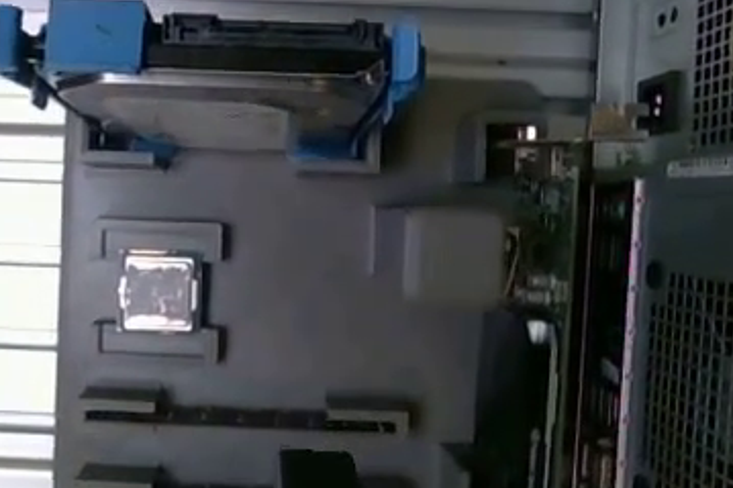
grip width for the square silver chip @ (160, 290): 1.4 inches.
